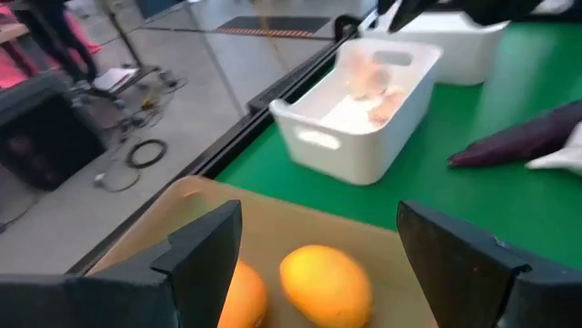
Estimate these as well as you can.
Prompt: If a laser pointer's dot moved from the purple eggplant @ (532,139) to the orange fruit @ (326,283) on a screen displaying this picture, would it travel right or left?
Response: left

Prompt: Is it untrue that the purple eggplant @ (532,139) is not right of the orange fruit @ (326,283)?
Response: yes

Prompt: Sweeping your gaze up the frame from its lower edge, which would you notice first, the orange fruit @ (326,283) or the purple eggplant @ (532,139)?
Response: the orange fruit

